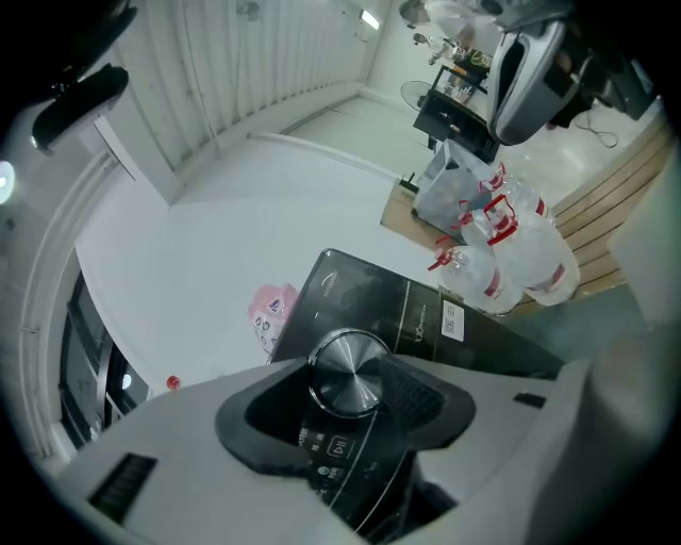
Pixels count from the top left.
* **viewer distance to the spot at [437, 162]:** 1068 millimeters
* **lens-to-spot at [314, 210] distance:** 1065 millimeters
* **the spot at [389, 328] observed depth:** 134 millimeters
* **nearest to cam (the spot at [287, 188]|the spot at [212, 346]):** The spot at [212, 346]
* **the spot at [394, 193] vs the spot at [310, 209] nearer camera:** The spot at [310, 209]
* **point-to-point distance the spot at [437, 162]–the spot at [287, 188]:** 1246 millimeters
